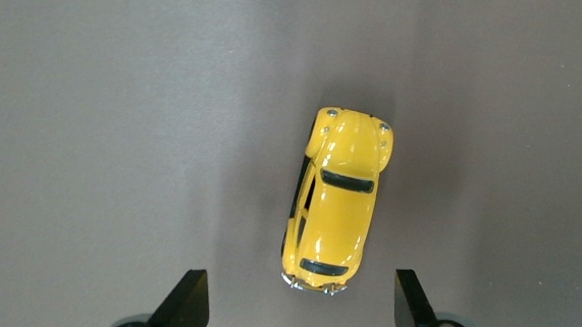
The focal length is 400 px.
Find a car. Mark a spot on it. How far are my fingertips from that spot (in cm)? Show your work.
Where the fingertips would meet: pixel (301, 284), depth ≈ 16.4 cm
Car: pixel (349, 148), depth ≈ 21.5 cm
Ahead = object depth − fingertip depth = 21.5 − 16.4 = 5.1 cm
Right of the fingertips ≈ 2.3 cm
Down from the fingertips ≈ -5.5 cm
Straight-line distance = √(ahead² + right² + down²) = √(5.1² + 2.3² + (-5.5)²) = 7.8 cm
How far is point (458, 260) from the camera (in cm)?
25.7
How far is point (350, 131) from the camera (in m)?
0.217
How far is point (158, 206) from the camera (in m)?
0.229
